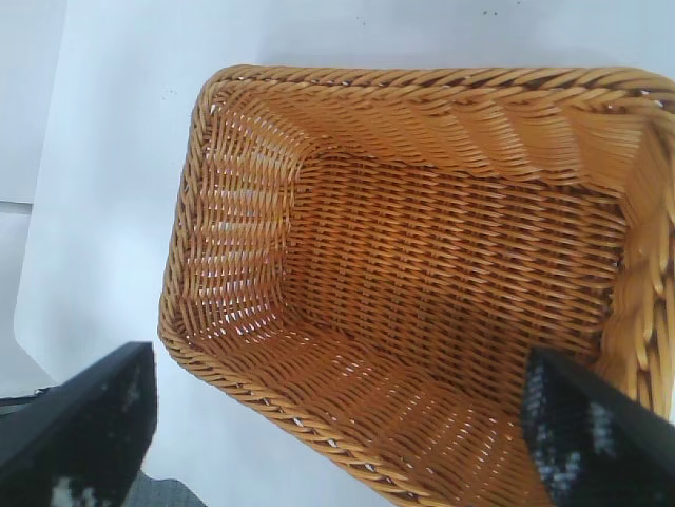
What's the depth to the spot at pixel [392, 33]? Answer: 367 mm
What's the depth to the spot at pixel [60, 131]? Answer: 662 mm
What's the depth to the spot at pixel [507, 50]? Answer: 316 mm
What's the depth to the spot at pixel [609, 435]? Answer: 89 mm
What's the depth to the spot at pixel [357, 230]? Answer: 375 mm
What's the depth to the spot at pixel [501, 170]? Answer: 305 mm
